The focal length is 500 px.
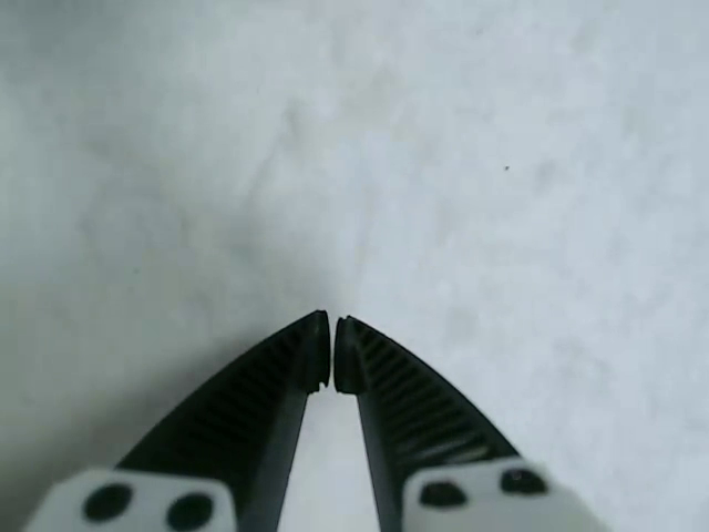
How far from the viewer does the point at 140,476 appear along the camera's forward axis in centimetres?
7.8

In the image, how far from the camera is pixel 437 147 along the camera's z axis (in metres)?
0.150

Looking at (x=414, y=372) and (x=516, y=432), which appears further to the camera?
(x=516, y=432)

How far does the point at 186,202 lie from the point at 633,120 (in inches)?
5.48

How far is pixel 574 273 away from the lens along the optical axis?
153 millimetres

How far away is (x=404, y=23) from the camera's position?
152 millimetres

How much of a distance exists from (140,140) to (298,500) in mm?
108

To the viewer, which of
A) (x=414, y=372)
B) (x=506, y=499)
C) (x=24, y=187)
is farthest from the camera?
(x=24, y=187)

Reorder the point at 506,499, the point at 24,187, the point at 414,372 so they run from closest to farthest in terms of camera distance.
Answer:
the point at 506,499 < the point at 414,372 < the point at 24,187

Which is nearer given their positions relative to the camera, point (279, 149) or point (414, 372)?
point (414, 372)

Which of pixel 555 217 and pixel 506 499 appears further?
pixel 555 217

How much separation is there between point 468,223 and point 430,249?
0.56 inches

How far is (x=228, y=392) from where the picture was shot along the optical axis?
0.101 meters

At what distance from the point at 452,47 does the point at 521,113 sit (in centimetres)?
2.9

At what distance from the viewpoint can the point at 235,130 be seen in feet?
0.469

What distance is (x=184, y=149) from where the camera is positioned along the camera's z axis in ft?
0.461

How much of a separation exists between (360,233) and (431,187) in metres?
0.025

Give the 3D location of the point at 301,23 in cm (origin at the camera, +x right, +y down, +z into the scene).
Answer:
(-1.4, -6.9, 14.8)

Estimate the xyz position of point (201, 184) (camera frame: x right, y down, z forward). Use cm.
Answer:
(-4.1, -2.1, 14.0)

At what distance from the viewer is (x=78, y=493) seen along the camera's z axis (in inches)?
2.92

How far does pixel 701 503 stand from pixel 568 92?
0.436 ft

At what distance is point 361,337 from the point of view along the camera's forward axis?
0.122 m

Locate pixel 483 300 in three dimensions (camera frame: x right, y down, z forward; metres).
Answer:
(0.040, 0.013, 0.148)
